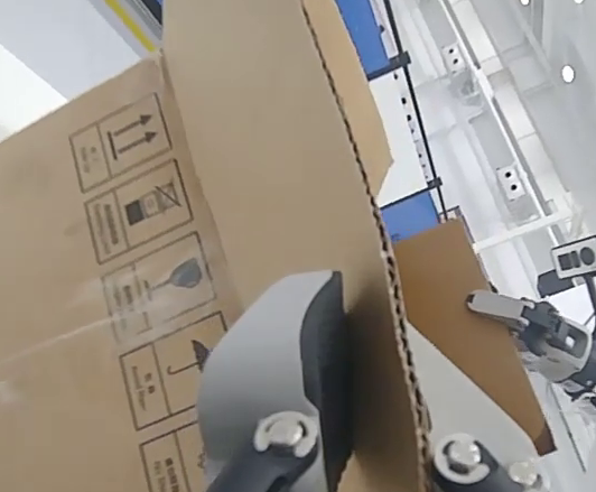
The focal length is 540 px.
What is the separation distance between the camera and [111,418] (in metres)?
0.207

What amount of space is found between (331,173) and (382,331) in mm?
46

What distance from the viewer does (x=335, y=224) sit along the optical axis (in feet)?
0.455

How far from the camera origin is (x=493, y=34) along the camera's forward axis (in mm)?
7660

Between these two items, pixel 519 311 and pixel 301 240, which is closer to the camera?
pixel 301 240

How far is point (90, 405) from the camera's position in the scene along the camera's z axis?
8.35 inches

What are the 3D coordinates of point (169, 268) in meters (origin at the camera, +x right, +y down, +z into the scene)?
(-0.051, 0.009, 0.223)

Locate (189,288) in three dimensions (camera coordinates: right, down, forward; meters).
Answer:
(-0.042, 0.017, 0.215)

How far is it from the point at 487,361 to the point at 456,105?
739.9 cm

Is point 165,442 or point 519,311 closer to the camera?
point 165,442

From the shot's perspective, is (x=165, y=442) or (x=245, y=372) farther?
(x=165, y=442)

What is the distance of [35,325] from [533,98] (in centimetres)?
817.3

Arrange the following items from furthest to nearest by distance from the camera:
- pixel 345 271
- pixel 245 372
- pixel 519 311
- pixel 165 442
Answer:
1. pixel 519 311
2. pixel 165 442
3. pixel 345 271
4. pixel 245 372

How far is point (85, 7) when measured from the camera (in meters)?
2.272

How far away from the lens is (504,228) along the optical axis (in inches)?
279.76

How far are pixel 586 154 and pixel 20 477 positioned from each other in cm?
807.5

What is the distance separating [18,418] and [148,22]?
2.846 meters

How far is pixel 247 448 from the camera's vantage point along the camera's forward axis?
0.283ft

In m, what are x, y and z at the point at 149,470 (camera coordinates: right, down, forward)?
(-0.054, 0.081, 0.192)

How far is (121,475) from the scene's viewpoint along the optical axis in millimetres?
195

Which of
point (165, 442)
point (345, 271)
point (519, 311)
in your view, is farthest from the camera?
point (519, 311)

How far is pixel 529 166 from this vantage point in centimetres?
707.4

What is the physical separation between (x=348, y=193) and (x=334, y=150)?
0.012m
